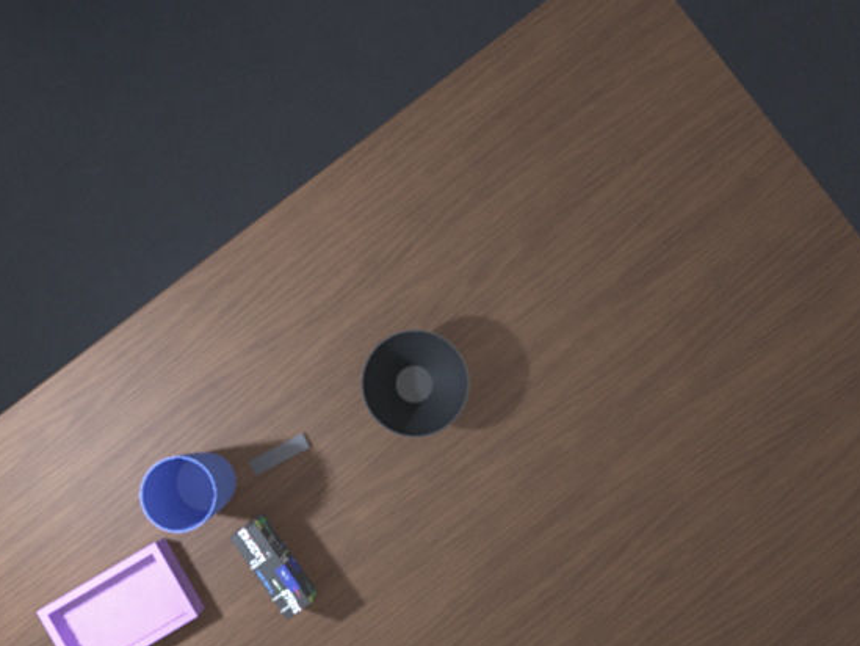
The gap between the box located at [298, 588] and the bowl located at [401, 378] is 16.5 centimetres.
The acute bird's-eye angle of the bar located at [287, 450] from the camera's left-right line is 28°.
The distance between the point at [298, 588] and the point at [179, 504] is 16.3 centimetres.
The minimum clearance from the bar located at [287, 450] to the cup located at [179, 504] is 2.0 centimetres.
